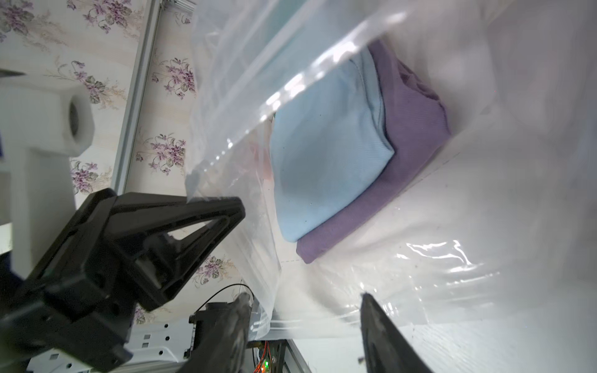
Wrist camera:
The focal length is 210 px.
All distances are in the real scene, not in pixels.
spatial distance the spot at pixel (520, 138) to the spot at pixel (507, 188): 3 cm.
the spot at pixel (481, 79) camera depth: 15 cm.
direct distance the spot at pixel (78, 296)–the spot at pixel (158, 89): 70 cm.
